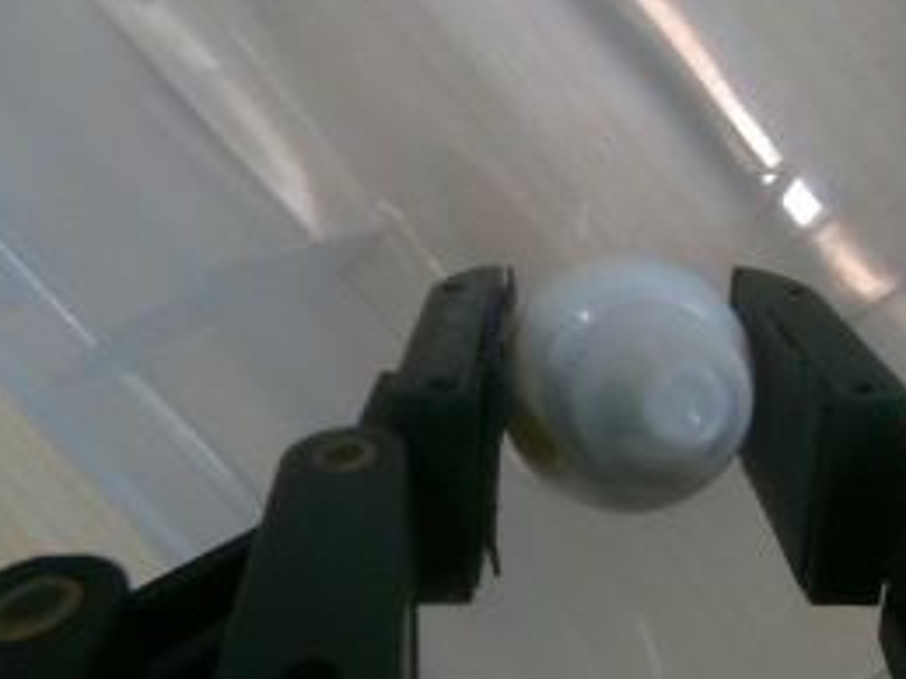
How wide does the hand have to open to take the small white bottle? About 1.0 inches
